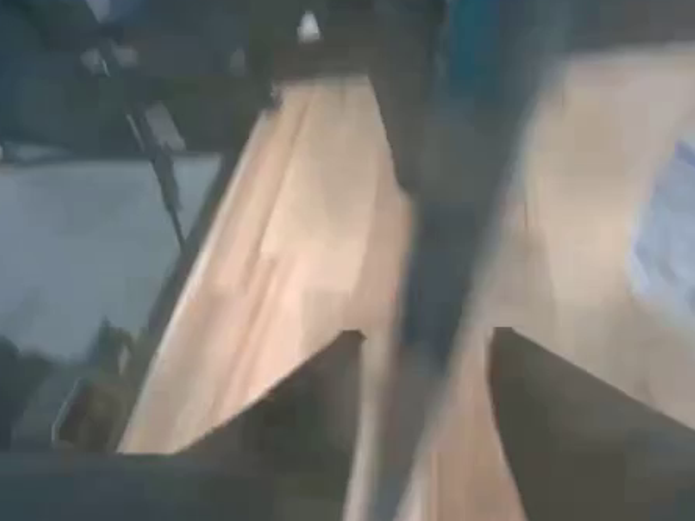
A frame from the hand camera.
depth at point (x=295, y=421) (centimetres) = 6.6
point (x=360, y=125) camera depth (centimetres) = 51.2
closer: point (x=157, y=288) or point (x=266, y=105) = point (x=157, y=288)
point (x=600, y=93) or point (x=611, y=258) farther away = point (x=600, y=93)
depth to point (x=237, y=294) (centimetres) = 39.0
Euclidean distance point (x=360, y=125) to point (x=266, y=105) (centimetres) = 13.0
